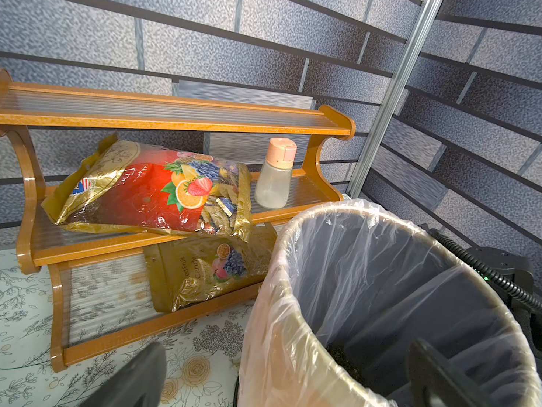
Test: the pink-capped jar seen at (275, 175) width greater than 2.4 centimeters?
Yes.

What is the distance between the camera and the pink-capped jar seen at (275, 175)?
Around 43 centimeters.

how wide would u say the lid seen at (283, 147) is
Around 5 centimeters.

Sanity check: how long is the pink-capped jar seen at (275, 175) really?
Around 12 centimeters.

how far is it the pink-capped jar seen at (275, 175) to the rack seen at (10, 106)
Around 32 centimeters.

